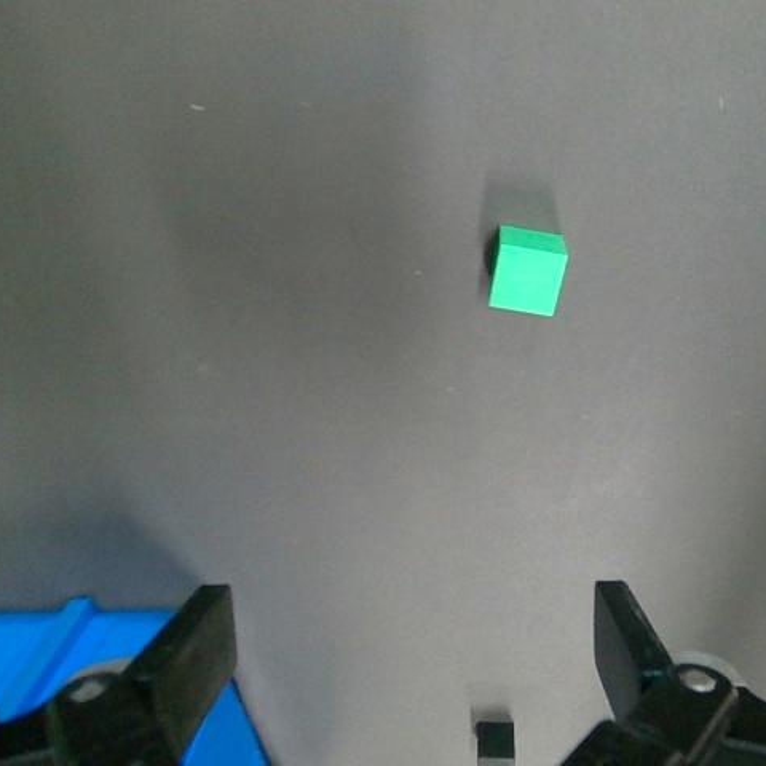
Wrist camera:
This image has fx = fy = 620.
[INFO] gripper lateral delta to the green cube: Right 50 mm
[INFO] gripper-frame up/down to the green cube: Up 111 mm
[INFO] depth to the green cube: 327 mm
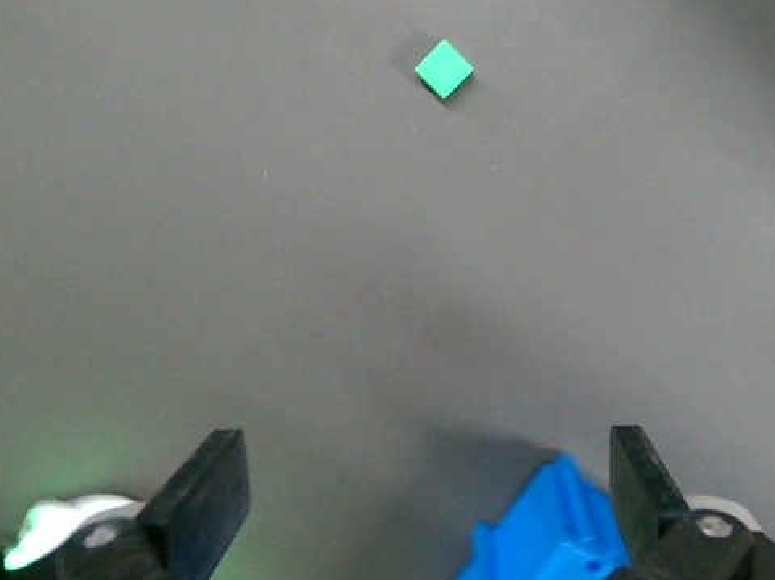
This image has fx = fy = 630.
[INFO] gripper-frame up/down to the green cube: Up 174 mm
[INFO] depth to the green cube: 546 mm
